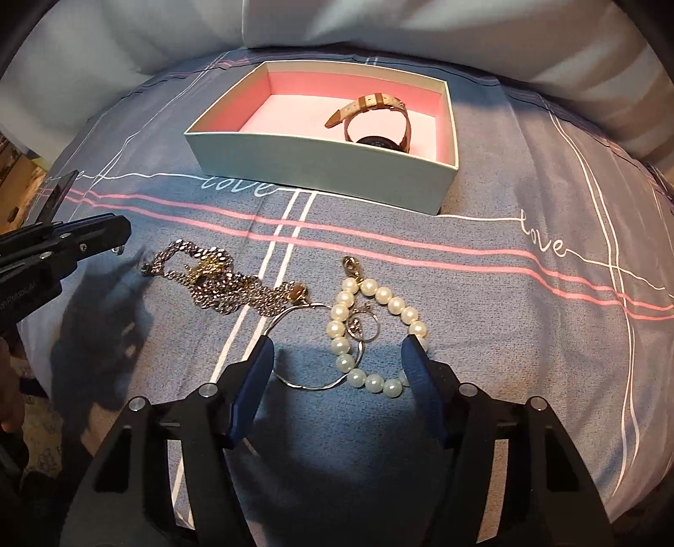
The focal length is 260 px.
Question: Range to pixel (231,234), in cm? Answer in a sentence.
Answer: Pixel (231,234) has a depth from the camera of 17.5cm.

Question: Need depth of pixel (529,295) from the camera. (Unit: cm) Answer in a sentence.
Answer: The distance from the camera to pixel (529,295) is 13.1cm.

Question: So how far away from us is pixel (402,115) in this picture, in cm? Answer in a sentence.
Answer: Relative to the camera, pixel (402,115) sits at a depth of 23.3cm.

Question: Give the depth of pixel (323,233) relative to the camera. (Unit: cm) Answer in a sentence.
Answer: Pixel (323,233) has a depth from the camera of 17.1cm.

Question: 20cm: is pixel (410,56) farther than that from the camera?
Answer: Yep

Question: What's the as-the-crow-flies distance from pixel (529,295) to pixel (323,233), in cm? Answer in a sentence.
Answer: Pixel (529,295) and pixel (323,233) sit about 14.4cm from each other.

